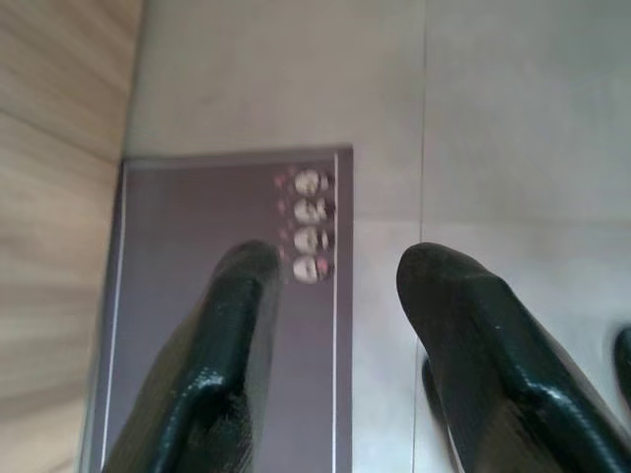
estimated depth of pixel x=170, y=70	82.2 cm
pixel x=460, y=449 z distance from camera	7.4 cm
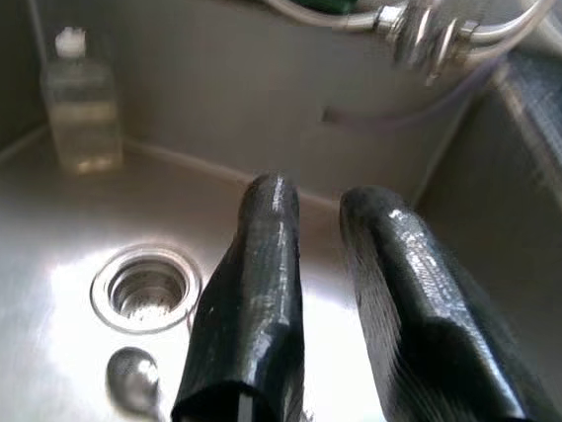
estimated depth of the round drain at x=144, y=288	41.3 cm
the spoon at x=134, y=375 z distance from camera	33.6 cm
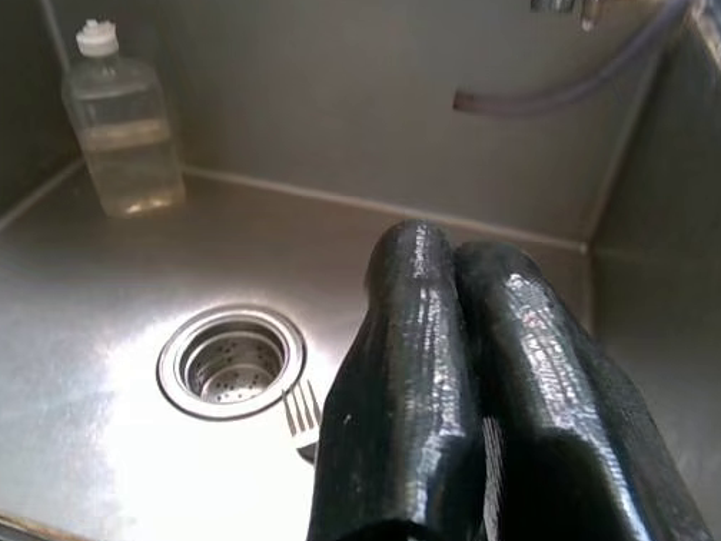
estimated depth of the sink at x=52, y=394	40.8 cm
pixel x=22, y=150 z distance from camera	52.2 cm
